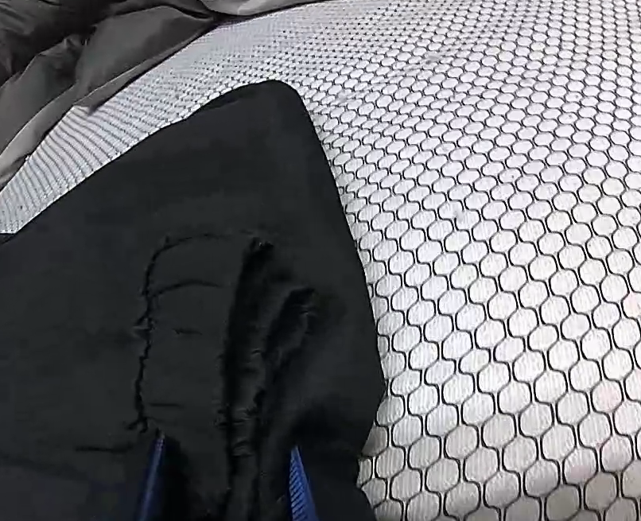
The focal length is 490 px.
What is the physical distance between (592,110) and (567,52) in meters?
0.061

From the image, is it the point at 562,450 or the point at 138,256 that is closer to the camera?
the point at 562,450

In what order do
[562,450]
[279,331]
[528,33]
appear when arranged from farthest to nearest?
1. [528,33]
2. [279,331]
3. [562,450]

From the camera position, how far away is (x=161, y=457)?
0.335 feet

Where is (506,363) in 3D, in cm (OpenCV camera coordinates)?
(5.8, 2.9, 14.2)

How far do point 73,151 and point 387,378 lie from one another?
1.431 ft

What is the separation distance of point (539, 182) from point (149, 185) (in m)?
0.177

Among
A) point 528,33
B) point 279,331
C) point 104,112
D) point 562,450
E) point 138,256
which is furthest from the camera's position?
point 104,112

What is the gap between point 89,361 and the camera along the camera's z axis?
17.2 centimetres

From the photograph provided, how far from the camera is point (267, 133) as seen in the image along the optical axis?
0.235 meters

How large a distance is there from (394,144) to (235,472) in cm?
17.1

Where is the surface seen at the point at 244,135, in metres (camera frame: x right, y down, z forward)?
(-0.036, -0.062, 0.236)

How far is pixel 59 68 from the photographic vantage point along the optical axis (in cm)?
59.1

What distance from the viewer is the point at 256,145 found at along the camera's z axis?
230 mm

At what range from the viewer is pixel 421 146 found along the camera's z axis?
0.228 m

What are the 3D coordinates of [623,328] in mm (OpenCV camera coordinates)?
(98, 18, 134)

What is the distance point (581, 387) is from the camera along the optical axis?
127 mm

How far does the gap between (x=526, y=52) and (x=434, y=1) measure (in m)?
0.122

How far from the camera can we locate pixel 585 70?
22.6cm

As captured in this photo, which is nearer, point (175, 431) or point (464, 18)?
point (175, 431)

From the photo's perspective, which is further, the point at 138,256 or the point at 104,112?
the point at 104,112

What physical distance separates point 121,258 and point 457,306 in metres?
0.139

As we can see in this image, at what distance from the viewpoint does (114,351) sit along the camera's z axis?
169mm
